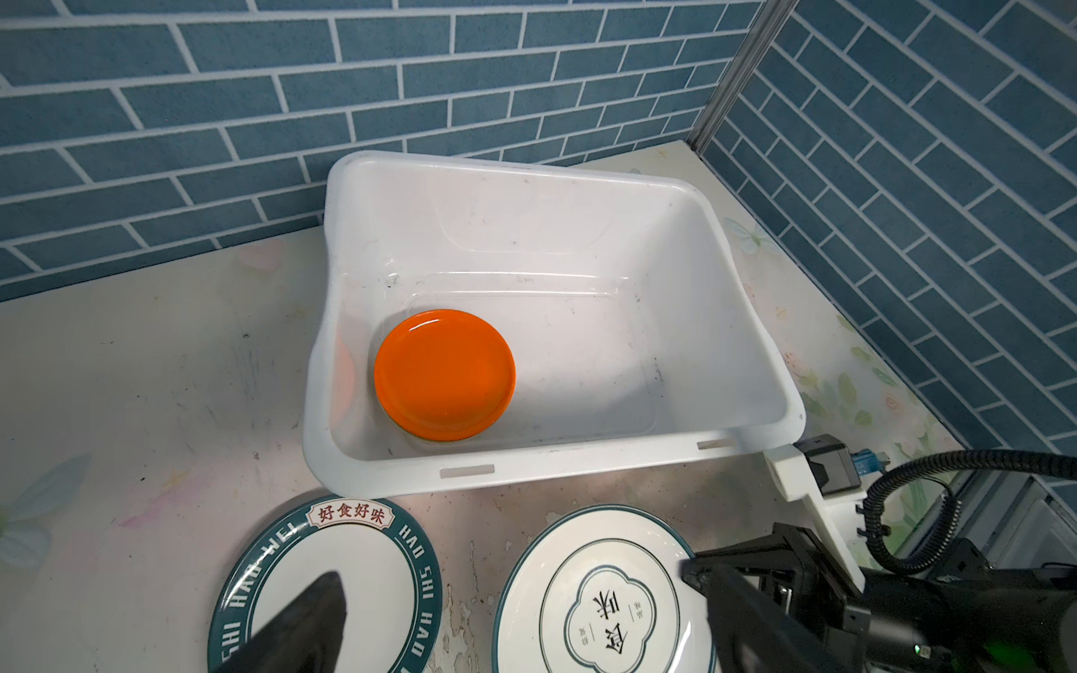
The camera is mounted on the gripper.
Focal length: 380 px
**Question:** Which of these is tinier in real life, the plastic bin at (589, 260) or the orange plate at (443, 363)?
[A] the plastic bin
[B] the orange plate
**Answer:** B

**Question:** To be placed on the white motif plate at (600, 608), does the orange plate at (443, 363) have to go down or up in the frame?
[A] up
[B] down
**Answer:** B

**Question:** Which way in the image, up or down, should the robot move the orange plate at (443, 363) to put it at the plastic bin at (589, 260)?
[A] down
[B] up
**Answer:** B

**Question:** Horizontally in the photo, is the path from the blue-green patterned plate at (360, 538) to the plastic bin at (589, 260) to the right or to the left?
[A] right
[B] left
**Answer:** A

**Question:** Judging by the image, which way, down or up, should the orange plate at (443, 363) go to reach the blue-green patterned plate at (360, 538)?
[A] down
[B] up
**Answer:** A

